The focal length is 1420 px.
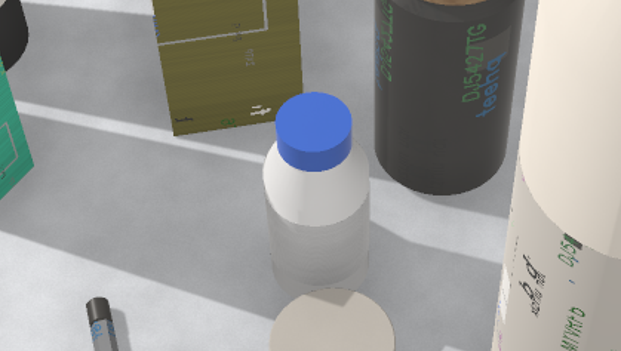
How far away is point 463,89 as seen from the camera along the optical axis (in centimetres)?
58.7

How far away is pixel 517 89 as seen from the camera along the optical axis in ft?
2.268

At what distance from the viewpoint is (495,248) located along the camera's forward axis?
63.7cm

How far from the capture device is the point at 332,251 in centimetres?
59.1
